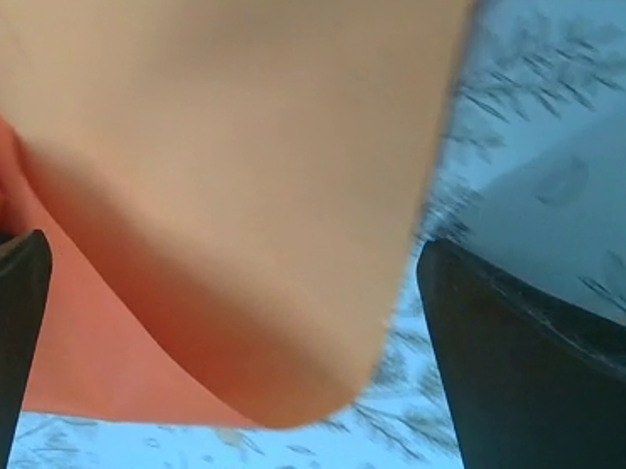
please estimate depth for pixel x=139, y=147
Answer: around 19.5 centimeters
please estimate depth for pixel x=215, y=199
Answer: around 18.6 centimeters
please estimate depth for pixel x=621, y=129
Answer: around 12.0 centimeters
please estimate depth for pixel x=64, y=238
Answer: around 24.1 centimeters
